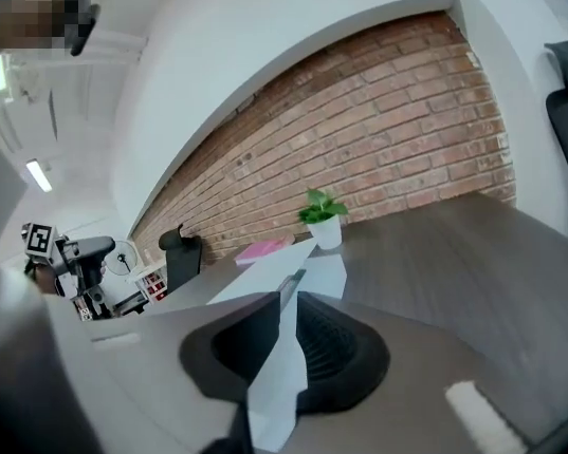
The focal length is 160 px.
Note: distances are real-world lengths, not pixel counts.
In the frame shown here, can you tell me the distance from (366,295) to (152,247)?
9.728ft

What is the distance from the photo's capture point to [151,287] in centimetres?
147.5

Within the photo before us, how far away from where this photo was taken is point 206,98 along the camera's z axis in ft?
1.797

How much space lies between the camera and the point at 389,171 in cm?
46.8

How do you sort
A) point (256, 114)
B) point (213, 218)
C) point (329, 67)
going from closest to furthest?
point (329, 67) < point (256, 114) < point (213, 218)

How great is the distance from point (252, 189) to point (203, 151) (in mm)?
434

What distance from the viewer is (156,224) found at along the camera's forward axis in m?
1.714

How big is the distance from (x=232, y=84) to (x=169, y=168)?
0.739 meters

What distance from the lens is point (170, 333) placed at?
0.043 metres

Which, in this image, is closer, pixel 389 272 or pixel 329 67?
pixel 389 272

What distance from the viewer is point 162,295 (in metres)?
1.435

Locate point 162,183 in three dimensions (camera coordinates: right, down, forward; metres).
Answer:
(-0.997, -0.339, 1.097)

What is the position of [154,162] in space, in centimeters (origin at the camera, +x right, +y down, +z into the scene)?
(-98.1, -46.9, 96.1)

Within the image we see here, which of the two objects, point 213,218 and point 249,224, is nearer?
point 249,224

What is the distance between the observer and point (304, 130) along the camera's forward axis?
0.554 m

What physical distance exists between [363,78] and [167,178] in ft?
4.536

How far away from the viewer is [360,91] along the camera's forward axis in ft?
1.320
